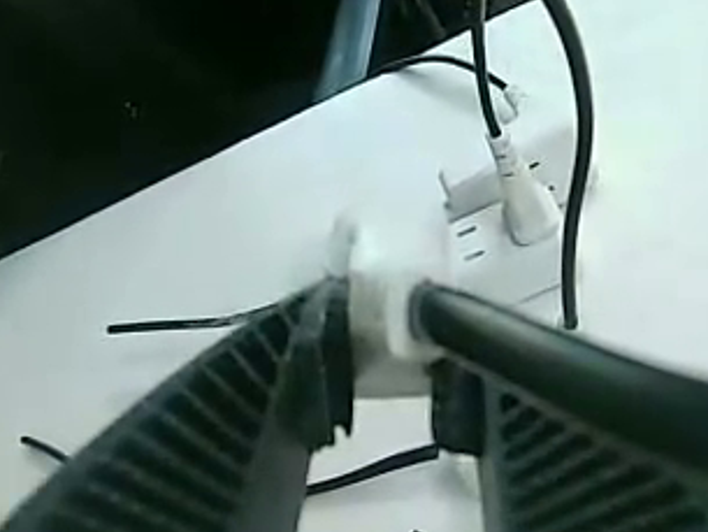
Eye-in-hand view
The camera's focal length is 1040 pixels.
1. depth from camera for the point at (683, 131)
355 millimeters
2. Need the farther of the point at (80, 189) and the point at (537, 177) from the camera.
the point at (80, 189)
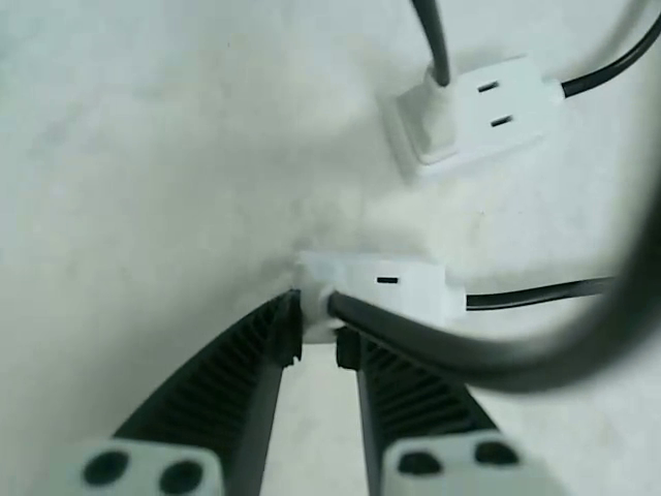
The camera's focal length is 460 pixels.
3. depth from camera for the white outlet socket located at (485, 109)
155 millimeters
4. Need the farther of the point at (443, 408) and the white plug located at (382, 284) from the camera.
the white plug located at (382, 284)
